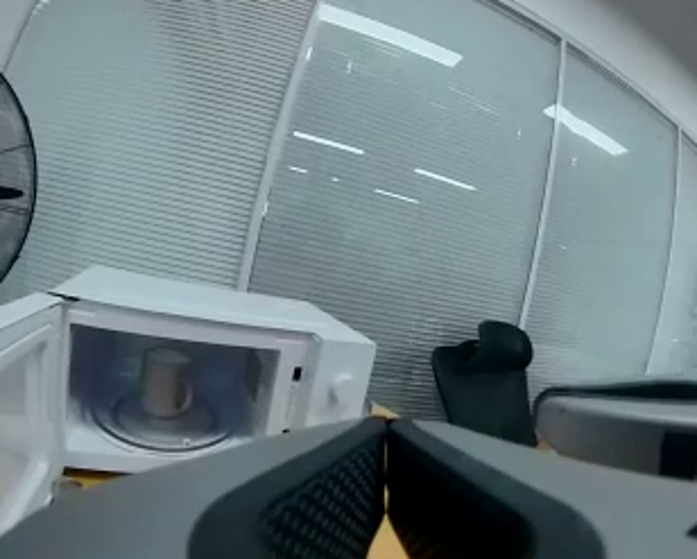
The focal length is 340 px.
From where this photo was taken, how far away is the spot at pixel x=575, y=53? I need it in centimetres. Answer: 128.6 centimetres
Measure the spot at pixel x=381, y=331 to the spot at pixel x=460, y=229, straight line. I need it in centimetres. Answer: 48.1 centimetres
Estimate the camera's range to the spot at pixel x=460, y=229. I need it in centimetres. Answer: 122.7 centimetres
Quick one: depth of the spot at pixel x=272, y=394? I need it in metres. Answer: 0.500 metres
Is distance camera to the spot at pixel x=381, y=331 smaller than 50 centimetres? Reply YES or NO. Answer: NO
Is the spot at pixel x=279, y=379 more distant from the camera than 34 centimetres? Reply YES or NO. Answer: YES
